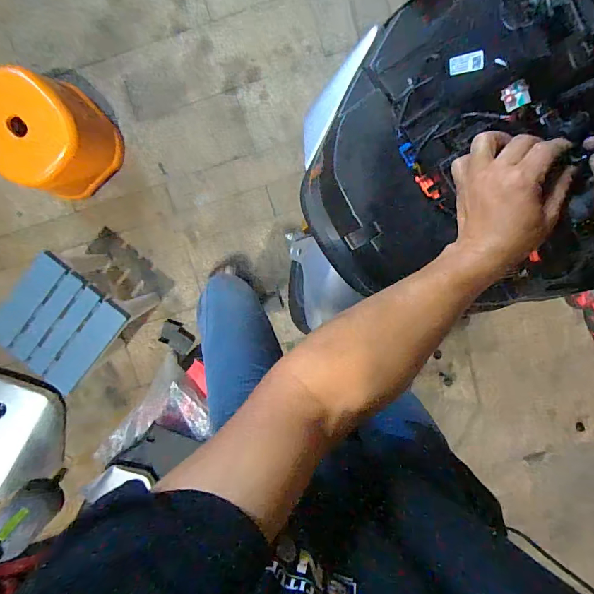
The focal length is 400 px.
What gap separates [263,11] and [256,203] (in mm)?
565

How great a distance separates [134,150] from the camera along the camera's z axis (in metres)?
1.221

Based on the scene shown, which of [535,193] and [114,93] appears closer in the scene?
[535,193]

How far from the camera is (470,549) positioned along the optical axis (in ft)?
0.887

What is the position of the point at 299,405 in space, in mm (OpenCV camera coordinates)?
(2, 76, 287)

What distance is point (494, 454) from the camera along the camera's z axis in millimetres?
1283

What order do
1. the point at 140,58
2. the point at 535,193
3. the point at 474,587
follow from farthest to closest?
the point at 140,58
the point at 535,193
the point at 474,587

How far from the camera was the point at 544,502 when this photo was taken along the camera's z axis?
1.225 m

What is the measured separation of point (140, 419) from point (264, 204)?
75.9 centimetres

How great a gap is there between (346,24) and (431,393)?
1138 mm

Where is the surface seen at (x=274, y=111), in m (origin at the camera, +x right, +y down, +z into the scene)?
(-0.068, -0.554, 1.169)

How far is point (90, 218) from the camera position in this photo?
131.7 cm

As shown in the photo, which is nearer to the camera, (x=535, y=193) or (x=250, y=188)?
(x=535, y=193)

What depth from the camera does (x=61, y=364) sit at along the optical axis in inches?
40.19

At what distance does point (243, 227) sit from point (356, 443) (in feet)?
3.384

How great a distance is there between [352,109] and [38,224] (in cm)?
136.1

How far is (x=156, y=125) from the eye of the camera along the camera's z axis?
121.6cm

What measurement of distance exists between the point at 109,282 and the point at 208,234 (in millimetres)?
336

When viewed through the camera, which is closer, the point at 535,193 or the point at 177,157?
the point at 535,193

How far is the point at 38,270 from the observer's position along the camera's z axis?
1034mm

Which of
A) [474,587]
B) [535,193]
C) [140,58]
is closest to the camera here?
[474,587]

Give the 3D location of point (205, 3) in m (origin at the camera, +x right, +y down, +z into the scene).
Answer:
(-0.272, -0.869, 1.141)

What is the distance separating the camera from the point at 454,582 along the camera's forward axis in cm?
25.6
